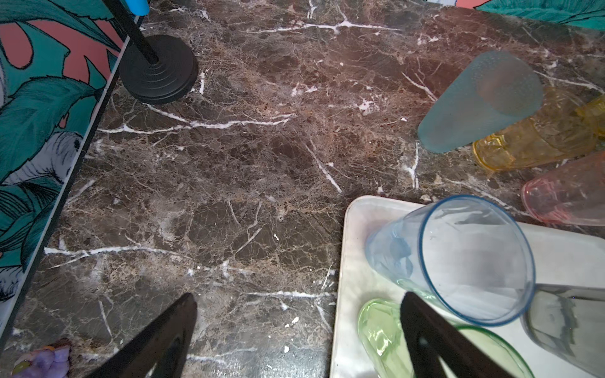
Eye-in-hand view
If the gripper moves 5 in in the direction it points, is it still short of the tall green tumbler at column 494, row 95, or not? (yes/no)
Yes.
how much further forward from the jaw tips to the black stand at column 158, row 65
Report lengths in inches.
About 12 in.
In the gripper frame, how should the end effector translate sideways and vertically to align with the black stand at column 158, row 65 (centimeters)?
Left 21 cm and up 9 cm.
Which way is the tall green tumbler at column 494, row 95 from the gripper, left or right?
Right.
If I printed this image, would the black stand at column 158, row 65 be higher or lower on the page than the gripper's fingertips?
Higher.
